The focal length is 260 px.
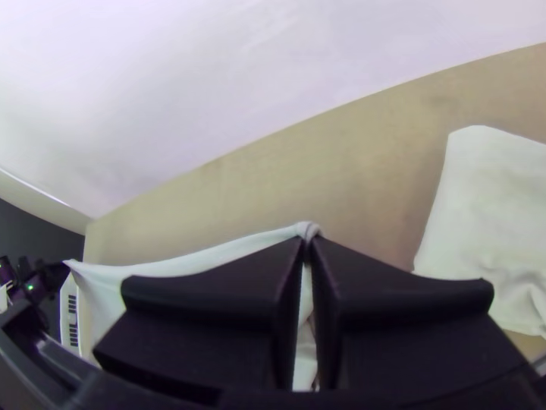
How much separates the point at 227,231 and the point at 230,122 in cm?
23.2

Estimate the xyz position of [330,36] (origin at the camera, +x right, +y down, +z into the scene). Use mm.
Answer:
(73, -228, 296)

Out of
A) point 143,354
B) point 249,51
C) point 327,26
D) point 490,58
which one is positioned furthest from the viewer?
point 249,51

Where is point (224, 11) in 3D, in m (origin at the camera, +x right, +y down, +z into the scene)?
(-0.072, -0.242, 0.263)

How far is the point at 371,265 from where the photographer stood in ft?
0.207

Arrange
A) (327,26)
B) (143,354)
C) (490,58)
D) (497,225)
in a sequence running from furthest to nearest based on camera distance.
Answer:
(327,26), (490,58), (497,225), (143,354)

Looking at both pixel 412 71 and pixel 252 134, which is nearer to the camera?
pixel 412 71

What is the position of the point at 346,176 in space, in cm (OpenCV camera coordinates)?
(7.2, -2.8, 24.9)

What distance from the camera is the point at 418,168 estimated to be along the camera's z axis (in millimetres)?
208

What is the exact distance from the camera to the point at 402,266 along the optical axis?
19.6 cm

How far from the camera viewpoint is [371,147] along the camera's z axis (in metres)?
0.242

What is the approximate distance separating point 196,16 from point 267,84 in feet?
0.520

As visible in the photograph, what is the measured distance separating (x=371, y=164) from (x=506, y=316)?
18.5 cm

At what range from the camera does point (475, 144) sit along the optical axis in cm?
15.1

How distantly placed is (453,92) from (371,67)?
0.166 meters

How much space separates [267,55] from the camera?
330 mm

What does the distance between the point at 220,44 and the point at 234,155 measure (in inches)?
6.31

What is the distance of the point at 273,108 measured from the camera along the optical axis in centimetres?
42.6

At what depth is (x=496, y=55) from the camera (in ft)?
0.579

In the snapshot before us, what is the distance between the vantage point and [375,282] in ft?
0.167

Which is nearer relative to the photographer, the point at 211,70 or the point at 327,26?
the point at 327,26

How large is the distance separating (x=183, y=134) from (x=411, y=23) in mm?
447
